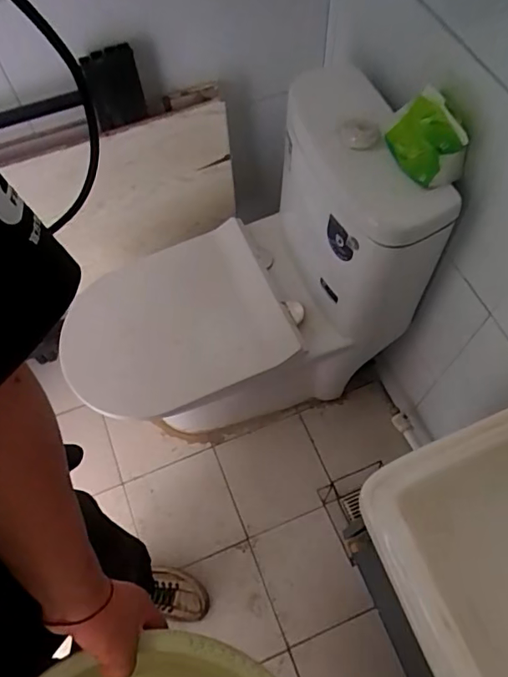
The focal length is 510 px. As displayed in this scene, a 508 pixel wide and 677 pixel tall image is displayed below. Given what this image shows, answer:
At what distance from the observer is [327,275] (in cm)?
95.3

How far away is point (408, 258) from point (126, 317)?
0.57 metres

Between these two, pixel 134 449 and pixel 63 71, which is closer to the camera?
pixel 63 71

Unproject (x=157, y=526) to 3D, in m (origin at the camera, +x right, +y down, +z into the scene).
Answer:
(-0.242, 0.470, 1.273)

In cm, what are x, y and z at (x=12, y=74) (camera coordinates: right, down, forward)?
(-38.9, -42.4, 81.8)

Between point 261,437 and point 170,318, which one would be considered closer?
point 170,318

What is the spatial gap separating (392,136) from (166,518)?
1.01m

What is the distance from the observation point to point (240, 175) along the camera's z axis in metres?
1.19

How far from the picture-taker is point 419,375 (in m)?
1.17

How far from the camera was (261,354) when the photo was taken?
984mm

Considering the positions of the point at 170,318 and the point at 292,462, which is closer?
the point at 170,318

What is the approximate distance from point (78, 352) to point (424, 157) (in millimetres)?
735

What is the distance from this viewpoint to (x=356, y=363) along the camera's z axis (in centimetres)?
114.2

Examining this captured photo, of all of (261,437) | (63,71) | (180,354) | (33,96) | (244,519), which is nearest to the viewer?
(63,71)

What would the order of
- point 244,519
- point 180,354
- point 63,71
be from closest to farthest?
point 63,71 < point 180,354 < point 244,519

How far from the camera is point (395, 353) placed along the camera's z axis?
120.6 centimetres

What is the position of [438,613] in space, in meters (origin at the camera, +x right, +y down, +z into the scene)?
(0.192, 0.286, 0.529)

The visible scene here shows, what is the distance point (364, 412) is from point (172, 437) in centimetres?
51.9

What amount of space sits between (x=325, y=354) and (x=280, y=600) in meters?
0.61

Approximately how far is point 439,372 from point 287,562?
1.897ft

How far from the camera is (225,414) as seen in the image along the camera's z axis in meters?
1.33

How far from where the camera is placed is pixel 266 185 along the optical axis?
1163mm

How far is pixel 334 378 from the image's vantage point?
3.920 ft
